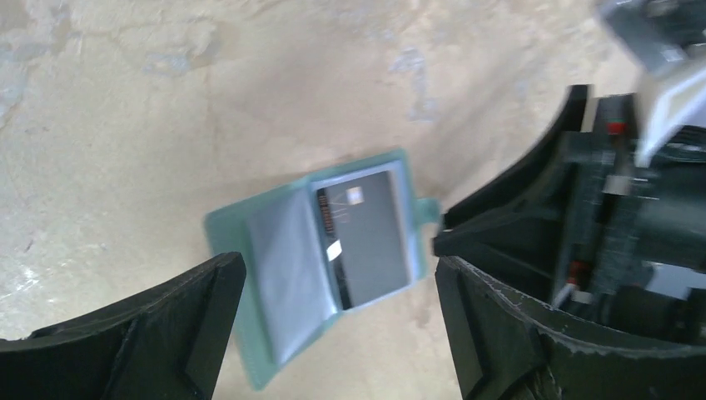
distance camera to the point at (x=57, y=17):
17.0 centimeters
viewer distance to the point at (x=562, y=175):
15.9 centimeters
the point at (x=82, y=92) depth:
17.7 centimeters
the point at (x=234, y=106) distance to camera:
21.1 centimeters
